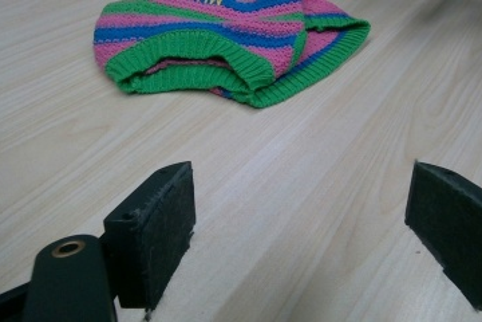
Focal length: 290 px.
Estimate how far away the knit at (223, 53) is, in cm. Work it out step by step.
Real size ≈ 19.8 cm
Edges: (95, 53), (351, 53)
Size in the image = 351 − 95 = 256 px
Distance from the camera = focal length × real size / size in the image = 290 × 19.8 / 256 = 22.4 cm
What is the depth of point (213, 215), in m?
0.15
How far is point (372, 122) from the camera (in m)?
0.20
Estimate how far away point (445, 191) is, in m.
0.08
